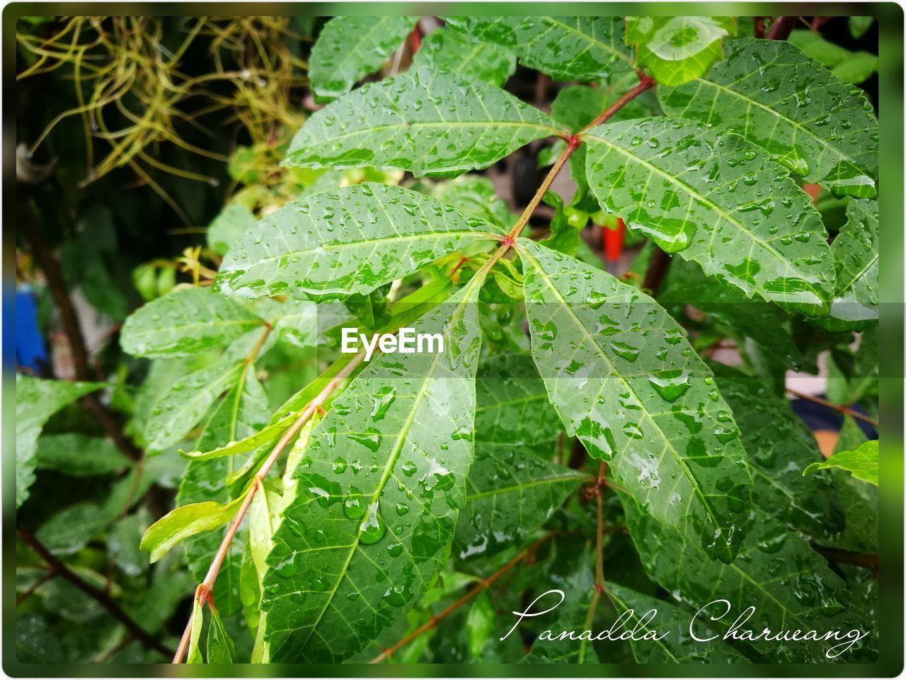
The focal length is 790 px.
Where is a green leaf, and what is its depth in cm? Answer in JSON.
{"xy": [376, 495], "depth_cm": 16.5}
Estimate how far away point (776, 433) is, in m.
0.23
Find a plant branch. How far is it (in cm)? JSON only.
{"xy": [252, 491], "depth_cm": 19.1}
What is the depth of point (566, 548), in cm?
27.1
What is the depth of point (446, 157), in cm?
19.7
